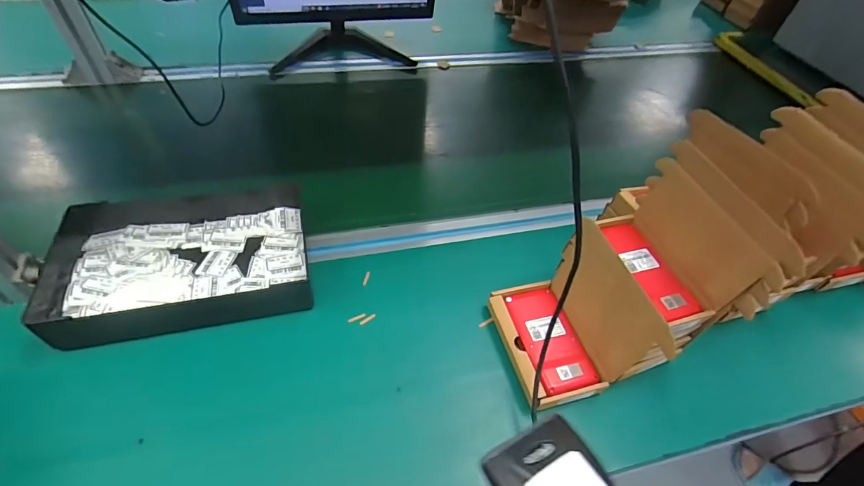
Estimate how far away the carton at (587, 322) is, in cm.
43.8
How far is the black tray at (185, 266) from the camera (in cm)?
49.9
